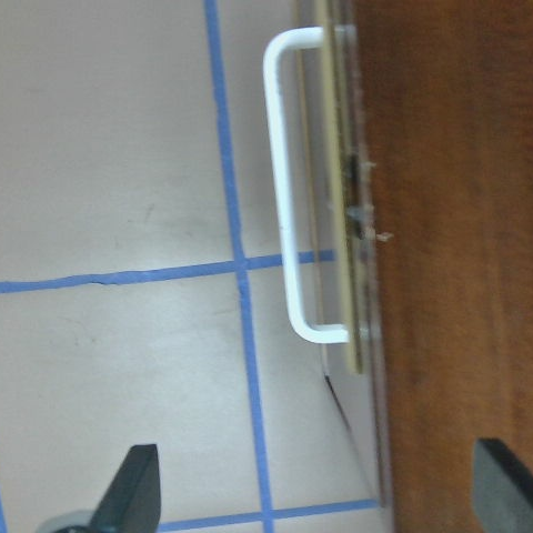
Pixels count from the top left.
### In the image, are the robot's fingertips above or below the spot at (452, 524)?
Above.

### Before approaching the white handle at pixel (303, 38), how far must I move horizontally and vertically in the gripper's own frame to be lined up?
0.2 centimetres right, then 16.2 centimetres up.

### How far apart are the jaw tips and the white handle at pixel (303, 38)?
20.2 centimetres.

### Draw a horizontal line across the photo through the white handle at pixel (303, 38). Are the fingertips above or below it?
Below.

